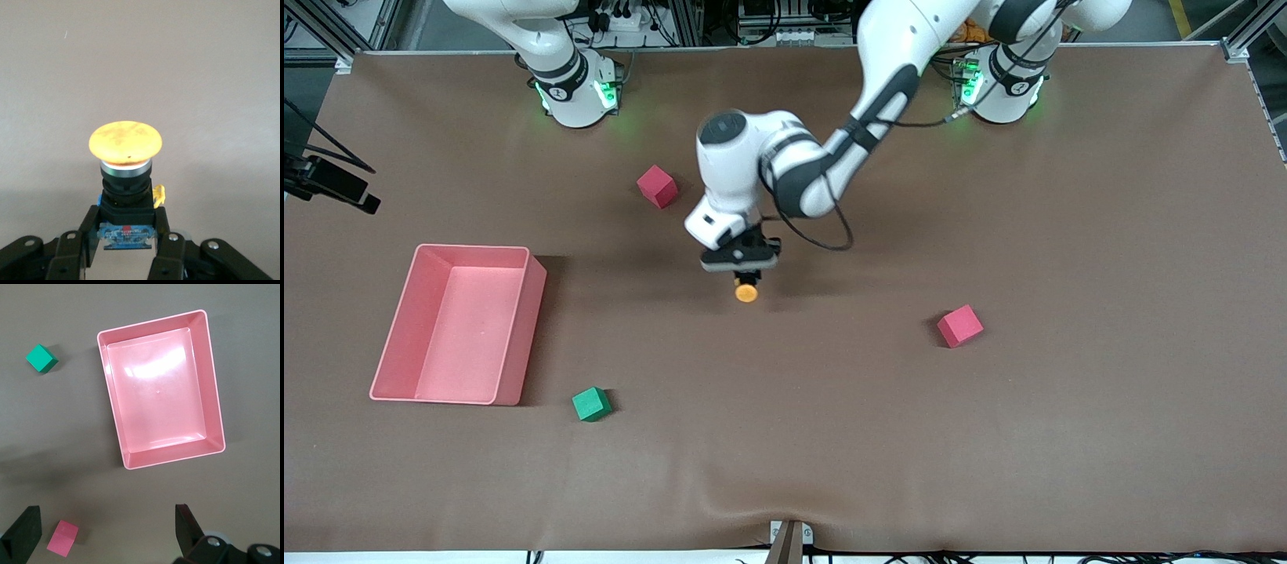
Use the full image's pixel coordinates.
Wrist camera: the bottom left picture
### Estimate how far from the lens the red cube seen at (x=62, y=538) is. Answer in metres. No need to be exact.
0.61m

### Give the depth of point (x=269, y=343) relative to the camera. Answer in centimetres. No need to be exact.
61cm

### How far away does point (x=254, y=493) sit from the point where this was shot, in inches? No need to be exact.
27in

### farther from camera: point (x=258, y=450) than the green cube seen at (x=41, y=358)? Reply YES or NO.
YES

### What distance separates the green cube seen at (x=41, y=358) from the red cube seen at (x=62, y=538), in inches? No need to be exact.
19in

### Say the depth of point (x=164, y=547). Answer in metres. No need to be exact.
0.70m

